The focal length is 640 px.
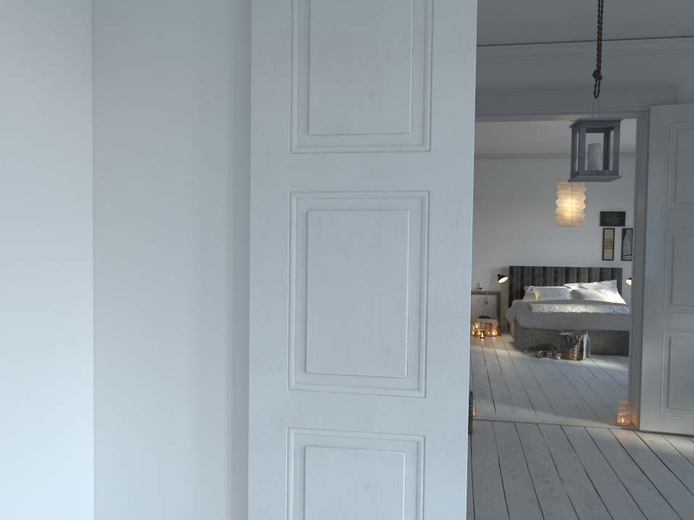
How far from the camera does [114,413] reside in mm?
2124

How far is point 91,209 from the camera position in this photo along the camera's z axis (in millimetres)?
2111

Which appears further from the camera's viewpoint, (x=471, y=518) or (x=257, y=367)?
(x=471, y=518)

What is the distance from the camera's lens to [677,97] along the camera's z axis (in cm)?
457

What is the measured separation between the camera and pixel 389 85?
1.87 meters

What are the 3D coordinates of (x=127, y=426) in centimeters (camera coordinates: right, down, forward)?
(-73, 56, 212)

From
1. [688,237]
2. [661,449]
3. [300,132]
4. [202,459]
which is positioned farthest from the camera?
[688,237]

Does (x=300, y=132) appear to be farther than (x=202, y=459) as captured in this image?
No

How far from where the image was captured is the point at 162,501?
2099 millimetres

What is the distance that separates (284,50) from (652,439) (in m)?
3.92

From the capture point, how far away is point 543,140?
8885 millimetres

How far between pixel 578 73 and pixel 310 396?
3.77 meters

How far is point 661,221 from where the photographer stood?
14.9ft

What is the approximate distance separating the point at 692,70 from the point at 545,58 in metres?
1.01

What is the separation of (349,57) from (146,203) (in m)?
0.80

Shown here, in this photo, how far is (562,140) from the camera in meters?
8.86

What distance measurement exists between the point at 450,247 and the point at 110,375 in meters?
1.20

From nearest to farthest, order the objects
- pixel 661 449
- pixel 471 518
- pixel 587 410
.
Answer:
pixel 471 518, pixel 661 449, pixel 587 410

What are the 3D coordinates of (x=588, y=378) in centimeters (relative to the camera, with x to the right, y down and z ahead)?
(247, 122, 653)

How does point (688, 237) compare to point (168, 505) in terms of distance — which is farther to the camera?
point (688, 237)

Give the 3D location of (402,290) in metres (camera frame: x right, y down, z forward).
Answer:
(0.16, 0.09, 1.87)

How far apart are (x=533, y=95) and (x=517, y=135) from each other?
12.8 ft

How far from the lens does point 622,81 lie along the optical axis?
4.67 meters
